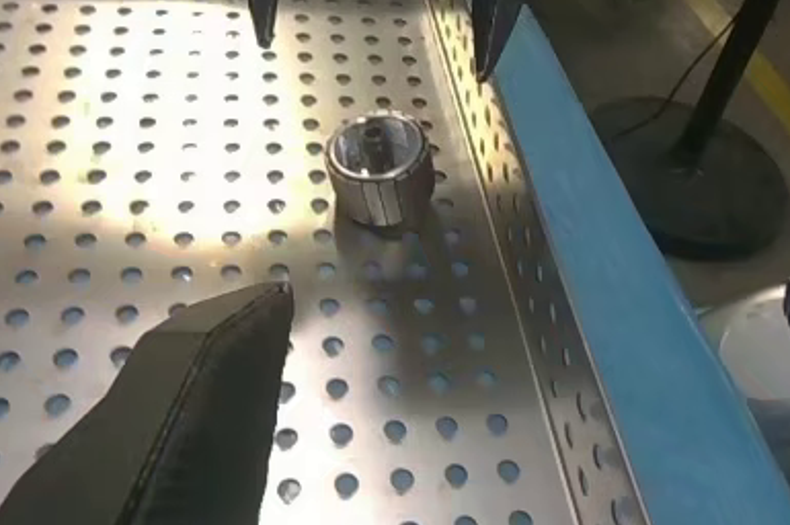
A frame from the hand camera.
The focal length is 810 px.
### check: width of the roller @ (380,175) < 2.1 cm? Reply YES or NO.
NO

